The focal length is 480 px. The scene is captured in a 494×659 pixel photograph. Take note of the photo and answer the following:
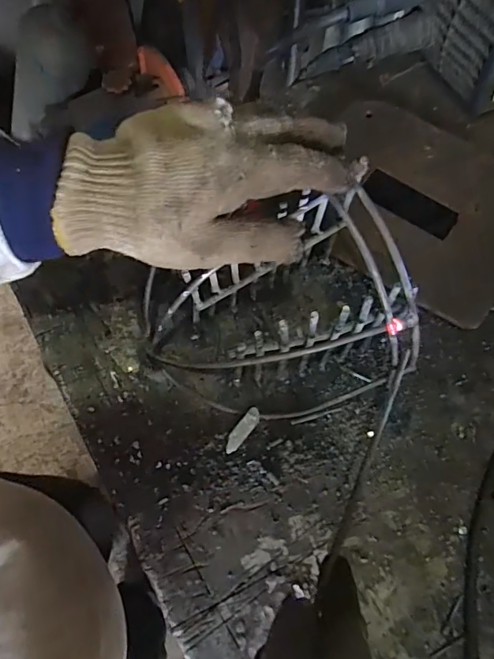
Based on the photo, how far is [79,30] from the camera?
3.715 ft

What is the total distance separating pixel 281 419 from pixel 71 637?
0.201m

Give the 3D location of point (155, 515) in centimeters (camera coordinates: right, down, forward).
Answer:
(-6.8, 13.9, 35.9)

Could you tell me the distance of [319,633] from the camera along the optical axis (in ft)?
0.824

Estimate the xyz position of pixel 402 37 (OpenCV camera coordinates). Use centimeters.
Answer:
(15.9, -29.7, 48.9)

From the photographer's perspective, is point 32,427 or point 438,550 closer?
point 438,550

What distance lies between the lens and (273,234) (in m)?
0.287

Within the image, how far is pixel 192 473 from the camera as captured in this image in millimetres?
373

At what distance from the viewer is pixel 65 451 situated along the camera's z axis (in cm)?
124.2

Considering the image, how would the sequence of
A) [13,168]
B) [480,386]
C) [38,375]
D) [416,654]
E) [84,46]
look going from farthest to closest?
[38,375]
[84,46]
[480,386]
[416,654]
[13,168]

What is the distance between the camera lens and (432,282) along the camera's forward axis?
0.431 meters

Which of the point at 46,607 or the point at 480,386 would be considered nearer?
the point at 46,607

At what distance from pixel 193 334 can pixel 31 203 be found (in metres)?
0.184

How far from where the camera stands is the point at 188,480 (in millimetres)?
371

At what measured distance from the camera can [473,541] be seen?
1.194 feet

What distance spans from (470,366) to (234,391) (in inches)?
8.14

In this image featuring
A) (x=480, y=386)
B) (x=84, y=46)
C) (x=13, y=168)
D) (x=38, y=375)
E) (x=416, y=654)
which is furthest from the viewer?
(x=38, y=375)

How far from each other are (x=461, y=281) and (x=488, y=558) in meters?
0.227

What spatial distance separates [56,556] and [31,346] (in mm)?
1150

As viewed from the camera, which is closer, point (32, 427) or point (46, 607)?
point (46, 607)

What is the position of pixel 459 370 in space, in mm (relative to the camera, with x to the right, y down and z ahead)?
(184, 36, 417)

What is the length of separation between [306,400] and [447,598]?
17.4 centimetres

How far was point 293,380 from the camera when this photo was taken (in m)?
0.406
